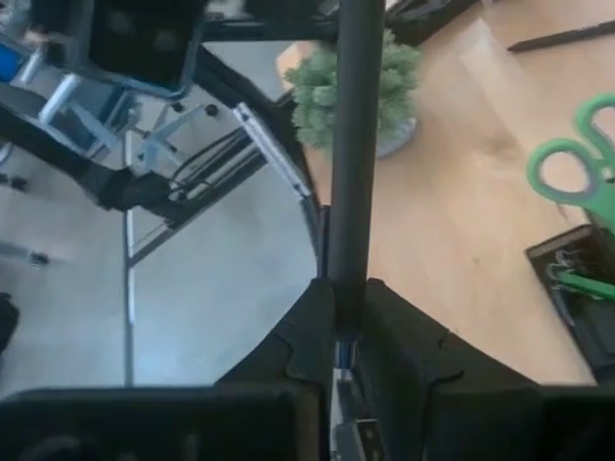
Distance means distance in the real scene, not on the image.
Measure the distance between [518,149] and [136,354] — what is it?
2081 mm

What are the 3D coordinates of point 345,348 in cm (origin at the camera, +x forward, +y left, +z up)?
(10.1, -0.9, -2.9)

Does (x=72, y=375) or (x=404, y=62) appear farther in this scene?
(x=72, y=375)

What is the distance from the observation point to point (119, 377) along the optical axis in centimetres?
209.4

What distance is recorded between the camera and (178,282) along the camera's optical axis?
2054 millimetres

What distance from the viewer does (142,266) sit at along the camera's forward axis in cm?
229.6

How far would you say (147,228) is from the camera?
7.841ft

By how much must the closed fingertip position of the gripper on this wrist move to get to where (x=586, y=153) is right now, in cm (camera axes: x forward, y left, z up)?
(15.0, -16.4, 6.8)

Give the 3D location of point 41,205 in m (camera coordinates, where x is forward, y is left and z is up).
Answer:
(3.479, 2.209, 0.207)

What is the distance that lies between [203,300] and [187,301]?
106 millimetres

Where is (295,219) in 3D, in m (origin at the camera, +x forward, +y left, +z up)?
(1.723, 0.050, 0.045)

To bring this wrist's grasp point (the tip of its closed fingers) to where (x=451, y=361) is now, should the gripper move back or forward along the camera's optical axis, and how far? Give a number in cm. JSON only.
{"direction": "back", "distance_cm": 4.6}

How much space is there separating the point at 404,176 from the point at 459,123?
0.085 m

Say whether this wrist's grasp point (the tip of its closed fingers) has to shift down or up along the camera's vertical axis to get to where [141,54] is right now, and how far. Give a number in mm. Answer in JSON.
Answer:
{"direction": "up", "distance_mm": 92}

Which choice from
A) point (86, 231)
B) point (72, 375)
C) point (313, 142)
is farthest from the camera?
point (86, 231)

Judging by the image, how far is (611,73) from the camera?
1.268ft

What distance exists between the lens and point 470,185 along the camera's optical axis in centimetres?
43.8

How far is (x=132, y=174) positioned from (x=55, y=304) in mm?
2616

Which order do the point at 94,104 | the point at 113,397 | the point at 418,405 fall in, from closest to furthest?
the point at 113,397, the point at 418,405, the point at 94,104

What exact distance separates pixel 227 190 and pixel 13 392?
2914 millimetres

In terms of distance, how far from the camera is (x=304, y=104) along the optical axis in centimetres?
44.9

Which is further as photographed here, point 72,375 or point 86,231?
point 86,231

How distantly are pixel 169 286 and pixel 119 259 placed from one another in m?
0.568

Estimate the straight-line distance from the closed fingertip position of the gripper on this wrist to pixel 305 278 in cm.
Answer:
149.6

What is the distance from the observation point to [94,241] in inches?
107.53

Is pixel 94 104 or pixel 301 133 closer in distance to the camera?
pixel 301 133

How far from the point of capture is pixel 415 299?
43.5 centimetres
